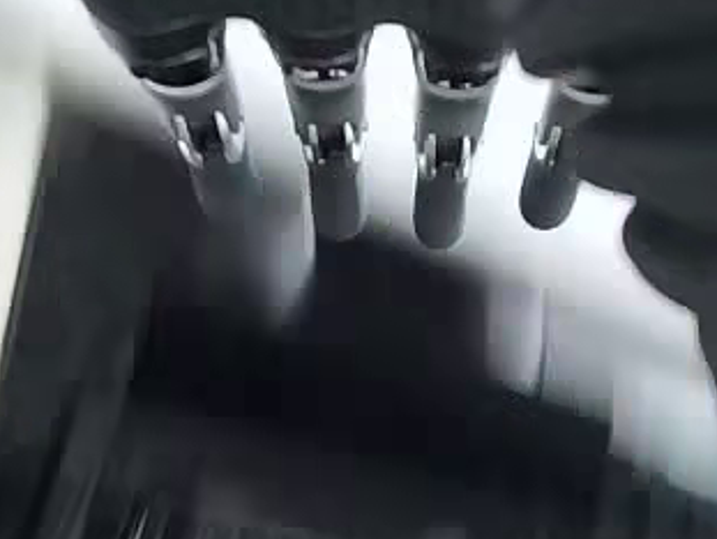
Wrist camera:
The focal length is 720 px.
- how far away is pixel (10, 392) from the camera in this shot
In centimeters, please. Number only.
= 26
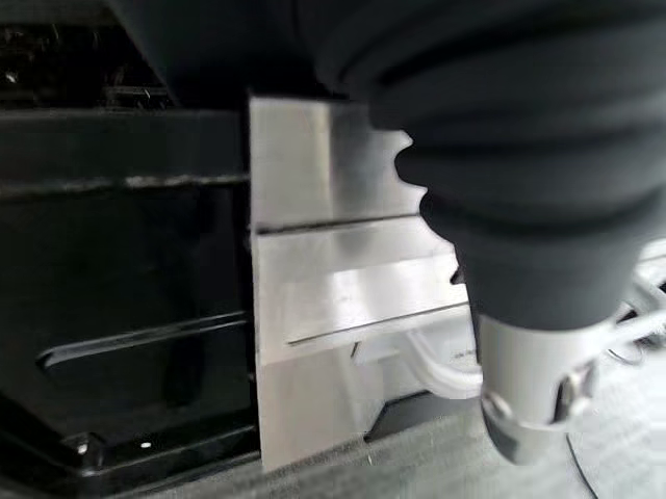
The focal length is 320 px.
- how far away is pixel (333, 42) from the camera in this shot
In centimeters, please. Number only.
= 6
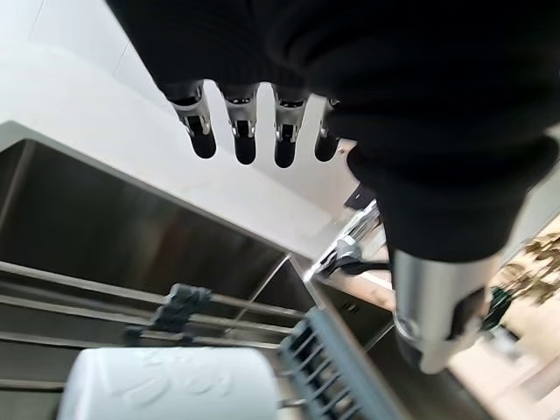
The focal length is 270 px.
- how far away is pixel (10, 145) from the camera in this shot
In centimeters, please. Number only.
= 25
